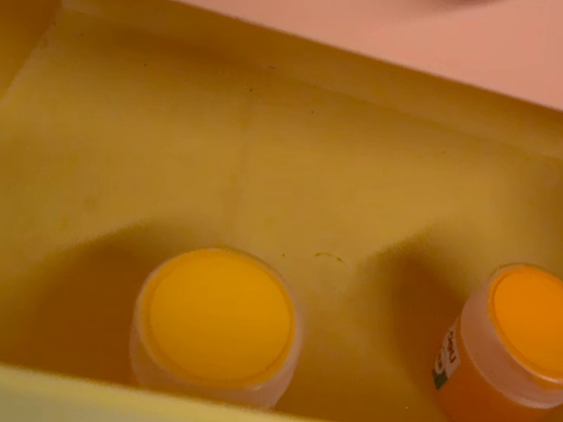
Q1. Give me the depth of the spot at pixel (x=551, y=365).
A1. about 130 mm

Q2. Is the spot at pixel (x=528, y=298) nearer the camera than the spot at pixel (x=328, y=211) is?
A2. yes

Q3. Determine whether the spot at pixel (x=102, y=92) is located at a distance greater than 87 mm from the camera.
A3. yes

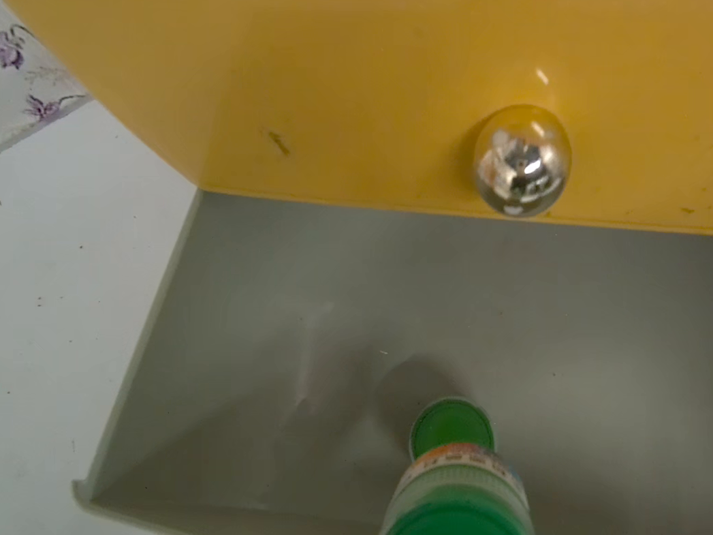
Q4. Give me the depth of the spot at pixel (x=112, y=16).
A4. about 109 mm

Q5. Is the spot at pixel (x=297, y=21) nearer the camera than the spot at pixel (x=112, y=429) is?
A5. yes

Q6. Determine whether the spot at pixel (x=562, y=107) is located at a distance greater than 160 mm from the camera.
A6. no

